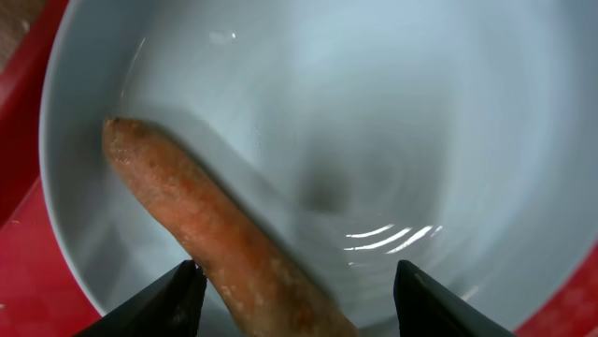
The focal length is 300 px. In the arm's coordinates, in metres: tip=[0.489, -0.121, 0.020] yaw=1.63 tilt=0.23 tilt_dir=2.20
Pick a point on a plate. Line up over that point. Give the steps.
Plate: pixel (385, 120)
Where the gripper would land: (295, 272)
Error right in the image: about 0.036 m
Error up in the image: about 0.044 m
Image right, in the arm's axes = (cos(yaw), sin(yaw)) = (cos(1.63), sin(1.63)) = (-0.059, 0.998)
Image up, in the arm's axes = (-sin(yaw), cos(yaw)) = (-0.998, -0.059)
Move = error right * image right + error up * image up = 0.036 * (-0.059, 0.998) + 0.044 * (-0.998, -0.059) = (-0.046, 0.033) m
New position = tip + move = (0.489, -0.121) + (-0.046, 0.033) = (0.443, -0.088) m
Length of the move = sqrt((-0.046)^2 + 0.033^2) = 0.057 m
Lined up already (within 0.02 m)? 0.057 >= 0.02, so no
